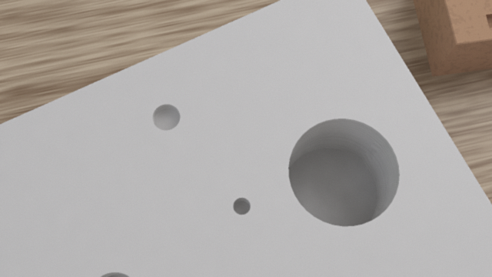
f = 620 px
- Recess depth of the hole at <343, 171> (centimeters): 4
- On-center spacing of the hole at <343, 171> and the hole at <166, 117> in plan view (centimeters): 7
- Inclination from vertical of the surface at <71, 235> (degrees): 90
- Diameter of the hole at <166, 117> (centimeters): 1
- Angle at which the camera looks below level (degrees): 73
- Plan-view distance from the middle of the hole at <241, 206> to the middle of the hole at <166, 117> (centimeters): 5
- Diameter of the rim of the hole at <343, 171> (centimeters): 4
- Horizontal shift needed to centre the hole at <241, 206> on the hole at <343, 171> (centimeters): 4
